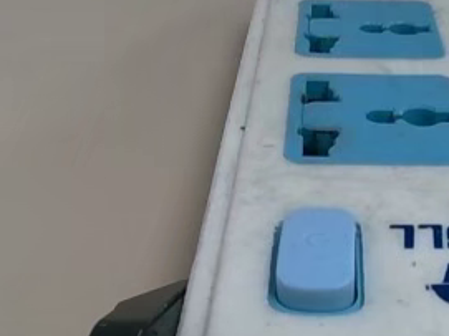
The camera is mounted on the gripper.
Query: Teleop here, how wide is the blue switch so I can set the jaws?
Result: 0.011 m
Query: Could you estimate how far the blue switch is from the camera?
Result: 0.090 m
